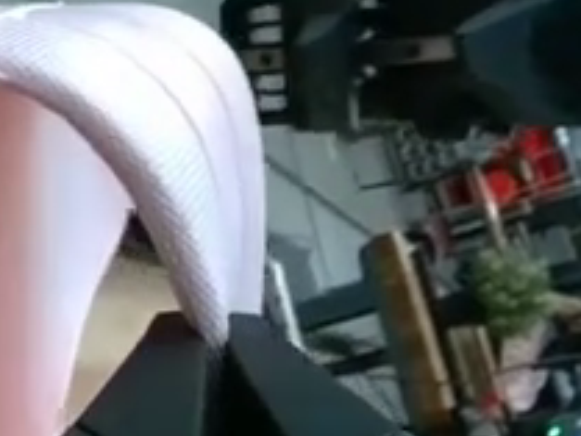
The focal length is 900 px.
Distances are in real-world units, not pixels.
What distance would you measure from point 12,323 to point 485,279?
182.4 cm

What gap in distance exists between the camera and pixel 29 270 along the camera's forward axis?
0.450 ft

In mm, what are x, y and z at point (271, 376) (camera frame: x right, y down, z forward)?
(-2, 15, 87)

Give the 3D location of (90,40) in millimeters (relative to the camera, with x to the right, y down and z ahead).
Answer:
(-25, -22, 107)

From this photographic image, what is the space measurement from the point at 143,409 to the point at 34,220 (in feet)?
0.218

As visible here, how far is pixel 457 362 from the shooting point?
5.772 feet

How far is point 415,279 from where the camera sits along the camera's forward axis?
68.01 inches

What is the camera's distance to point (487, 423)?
1.676 m

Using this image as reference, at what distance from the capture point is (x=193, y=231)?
0.102 metres

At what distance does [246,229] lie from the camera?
0.408 feet

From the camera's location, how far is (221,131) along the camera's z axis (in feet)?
0.410

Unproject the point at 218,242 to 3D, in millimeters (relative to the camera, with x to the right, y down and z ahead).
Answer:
(-9, 3, 109)

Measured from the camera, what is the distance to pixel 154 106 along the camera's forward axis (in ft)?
0.356

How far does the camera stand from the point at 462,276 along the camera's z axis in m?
1.984
